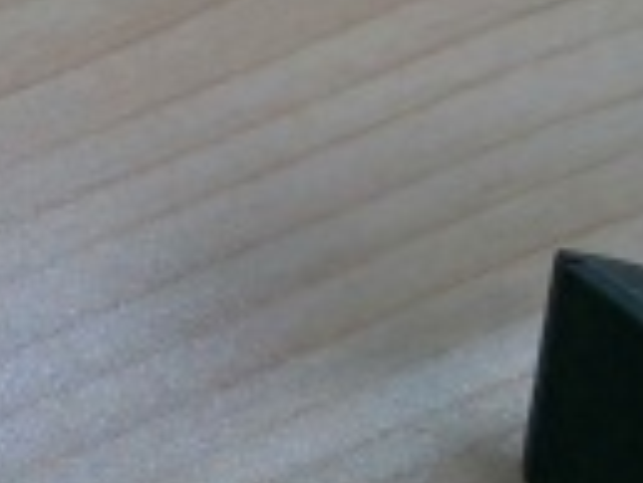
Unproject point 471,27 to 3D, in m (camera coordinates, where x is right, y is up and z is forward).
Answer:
(0.017, 0.026, 0.141)

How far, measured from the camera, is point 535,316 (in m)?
0.122

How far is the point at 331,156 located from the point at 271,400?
1.23 inches

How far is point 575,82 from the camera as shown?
140mm

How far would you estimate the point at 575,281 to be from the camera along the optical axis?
9.0 cm

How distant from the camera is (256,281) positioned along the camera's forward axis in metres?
0.118

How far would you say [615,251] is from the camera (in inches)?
5.05

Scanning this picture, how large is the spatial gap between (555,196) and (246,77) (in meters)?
0.037

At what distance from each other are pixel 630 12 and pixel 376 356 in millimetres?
60

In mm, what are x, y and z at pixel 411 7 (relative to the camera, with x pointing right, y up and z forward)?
(10, 29, 141)

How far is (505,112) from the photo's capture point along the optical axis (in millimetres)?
136

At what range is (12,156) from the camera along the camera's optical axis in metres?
0.119

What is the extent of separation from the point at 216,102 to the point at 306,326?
3.0cm

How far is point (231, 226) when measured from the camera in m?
0.120

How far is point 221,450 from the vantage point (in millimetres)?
107

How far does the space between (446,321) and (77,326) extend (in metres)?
0.039

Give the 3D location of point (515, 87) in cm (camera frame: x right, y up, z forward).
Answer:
(2.2, 1.8, 13.8)
